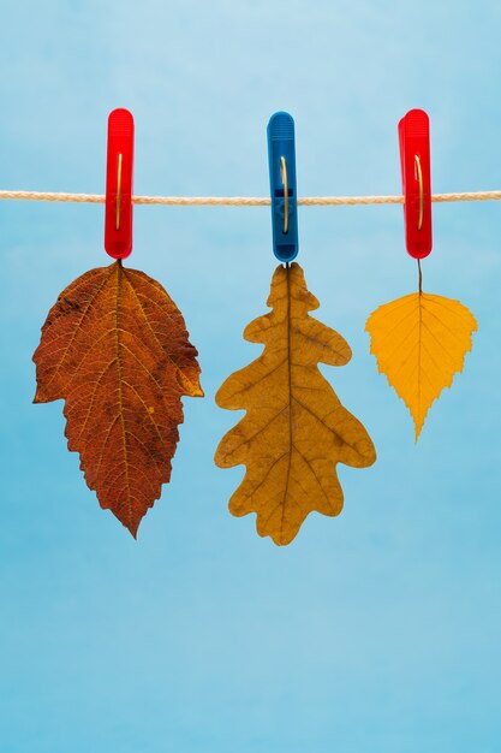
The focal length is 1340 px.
How far from the camera would you say the red clothespin near (x=119, y=184) is?
0.615m
what's the real distance the spot at pixel (x=46, y=371) to the red clothespin near (x=119, y=184)
0.092m
What's the camera's distance to the spot at pixel (x=46, y=371)?
0.618m
the camera and the plastic clothespin near (x=416, y=182) more than 1m apart? (Y/N)
N
Quick check: how far is the plastic clothespin near (x=416, y=182) from the blue clothespin near (x=282, y=185)?
0.065m
Report the depth value at the blue clothespin near (x=282, y=185).
0.620m
distance camera the spot at pixel (x=398, y=348)
0.643m
Report the point-to-point distance between the spot at pixel (x=398, y=348) and the spot at pixel (x=415, y=206).
0.068m
